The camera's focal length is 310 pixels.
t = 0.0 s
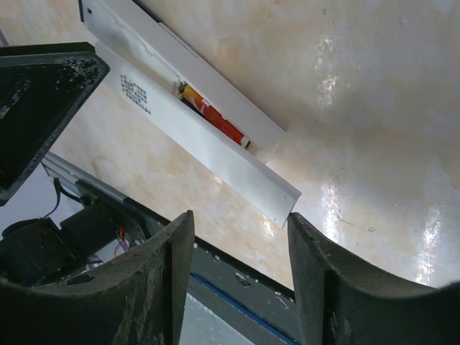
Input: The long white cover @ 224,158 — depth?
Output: 15.2 cm
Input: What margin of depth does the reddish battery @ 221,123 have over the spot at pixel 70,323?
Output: 11.0 cm
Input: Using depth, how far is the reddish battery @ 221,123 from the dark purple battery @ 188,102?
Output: 2.4 cm
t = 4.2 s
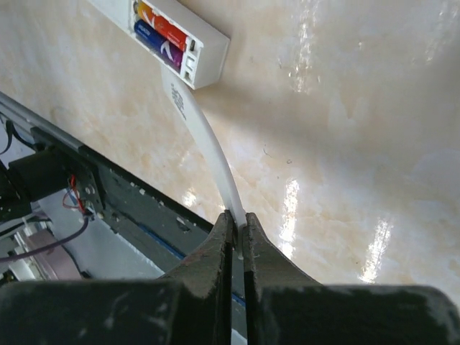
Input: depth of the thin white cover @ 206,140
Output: 15.8 cm
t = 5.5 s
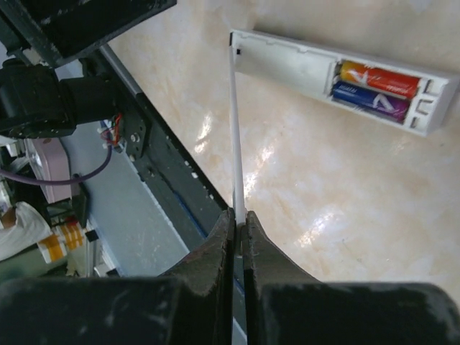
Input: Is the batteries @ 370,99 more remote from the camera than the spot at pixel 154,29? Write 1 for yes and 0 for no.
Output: 0
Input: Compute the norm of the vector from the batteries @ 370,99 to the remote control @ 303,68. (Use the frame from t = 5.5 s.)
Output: 4.7 cm
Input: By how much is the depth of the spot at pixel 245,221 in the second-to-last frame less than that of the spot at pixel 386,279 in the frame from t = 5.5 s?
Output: 8.9 cm
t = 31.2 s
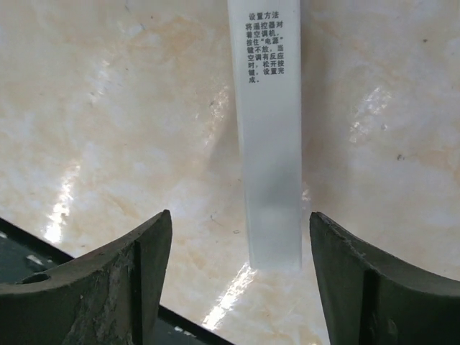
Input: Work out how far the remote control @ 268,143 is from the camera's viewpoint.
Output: 14.3 cm
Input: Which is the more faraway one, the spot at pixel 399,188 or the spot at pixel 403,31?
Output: The spot at pixel 399,188
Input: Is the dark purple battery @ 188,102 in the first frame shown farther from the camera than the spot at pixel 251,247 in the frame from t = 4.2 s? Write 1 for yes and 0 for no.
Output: 1
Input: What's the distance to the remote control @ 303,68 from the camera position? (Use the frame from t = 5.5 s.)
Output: 19.1 cm
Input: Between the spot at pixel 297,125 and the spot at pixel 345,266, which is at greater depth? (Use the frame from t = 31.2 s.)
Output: The spot at pixel 297,125
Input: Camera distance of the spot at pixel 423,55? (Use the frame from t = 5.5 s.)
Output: 15.8 cm
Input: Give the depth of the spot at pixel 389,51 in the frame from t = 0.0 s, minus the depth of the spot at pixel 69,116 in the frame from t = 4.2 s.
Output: -29.3 cm
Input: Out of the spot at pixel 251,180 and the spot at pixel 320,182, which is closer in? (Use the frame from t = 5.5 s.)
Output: The spot at pixel 320,182
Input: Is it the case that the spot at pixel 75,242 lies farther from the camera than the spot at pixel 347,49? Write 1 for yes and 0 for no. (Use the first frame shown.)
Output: 1
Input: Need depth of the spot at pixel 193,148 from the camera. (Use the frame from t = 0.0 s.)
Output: 16.5 cm
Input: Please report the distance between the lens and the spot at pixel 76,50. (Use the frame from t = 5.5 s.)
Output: 19.3 cm
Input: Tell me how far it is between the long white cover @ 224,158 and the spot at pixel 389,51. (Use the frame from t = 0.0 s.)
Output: 8.3 cm
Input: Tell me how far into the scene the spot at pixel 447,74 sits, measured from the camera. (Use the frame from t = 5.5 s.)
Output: 15.1 cm
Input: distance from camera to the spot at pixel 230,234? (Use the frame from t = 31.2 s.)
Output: 20.0 cm
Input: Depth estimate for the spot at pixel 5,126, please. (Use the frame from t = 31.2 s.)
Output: 20.2 cm
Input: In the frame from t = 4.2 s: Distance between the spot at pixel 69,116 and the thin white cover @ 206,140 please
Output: 31.4 cm
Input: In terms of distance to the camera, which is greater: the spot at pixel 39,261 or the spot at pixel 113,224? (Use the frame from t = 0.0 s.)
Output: The spot at pixel 113,224
